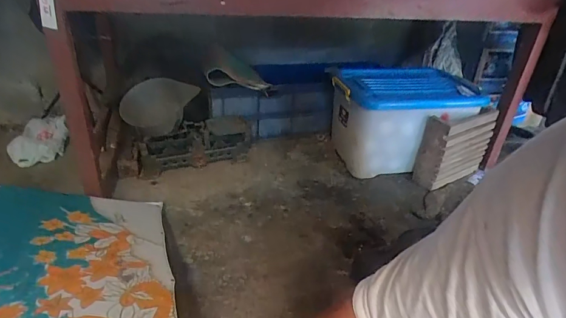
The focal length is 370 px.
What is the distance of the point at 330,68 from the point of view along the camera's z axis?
198.5cm

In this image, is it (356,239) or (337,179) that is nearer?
(356,239)

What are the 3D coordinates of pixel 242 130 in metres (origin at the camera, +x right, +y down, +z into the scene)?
(-0.181, -0.127, 1.628)

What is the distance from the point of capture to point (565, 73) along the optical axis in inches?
49.79

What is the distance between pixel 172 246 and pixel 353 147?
2.551 feet

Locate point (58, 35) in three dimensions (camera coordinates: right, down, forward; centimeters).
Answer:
(-60.7, -33.4, 99.9)

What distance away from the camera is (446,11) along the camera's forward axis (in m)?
1.162

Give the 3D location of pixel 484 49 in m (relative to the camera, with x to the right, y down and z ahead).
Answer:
(0.872, -0.473, 1.595)

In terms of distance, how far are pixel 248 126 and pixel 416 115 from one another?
707 millimetres

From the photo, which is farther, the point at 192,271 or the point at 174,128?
the point at 174,128

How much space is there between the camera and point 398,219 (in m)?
1.290

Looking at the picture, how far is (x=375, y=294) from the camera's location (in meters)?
0.329

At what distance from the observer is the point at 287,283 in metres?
1.049

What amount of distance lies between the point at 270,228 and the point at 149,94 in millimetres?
670

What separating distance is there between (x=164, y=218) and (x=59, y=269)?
16.43 inches

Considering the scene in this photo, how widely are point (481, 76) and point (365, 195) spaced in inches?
30.75

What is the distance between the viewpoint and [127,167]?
141.8 centimetres

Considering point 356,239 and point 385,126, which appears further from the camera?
point 385,126

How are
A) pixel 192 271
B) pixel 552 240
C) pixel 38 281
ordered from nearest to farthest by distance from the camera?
pixel 552 240 → pixel 38 281 → pixel 192 271

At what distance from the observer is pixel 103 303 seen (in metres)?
0.757

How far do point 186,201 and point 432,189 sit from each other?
3.053 ft

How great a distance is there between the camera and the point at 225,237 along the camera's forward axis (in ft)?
3.903

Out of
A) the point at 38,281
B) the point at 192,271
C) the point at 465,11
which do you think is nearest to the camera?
the point at 38,281
